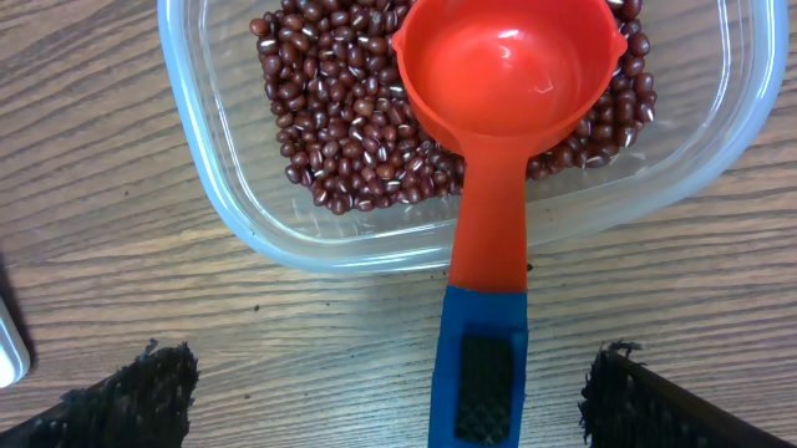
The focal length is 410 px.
Should you shift left or right to be lined up with the scoop at (504, 75)? Format: JSON
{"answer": "right"}
How far does the TCP still need to travel forward to reach the level of the scoop at (504, 75) (inches)? Format: JSON
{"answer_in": 3.0}
Along the gripper's own up/down axis, how far is the scoop at (504, 75) from the gripper's pointing line (inches)? Format: JSON Positive means down.
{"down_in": -2.3}
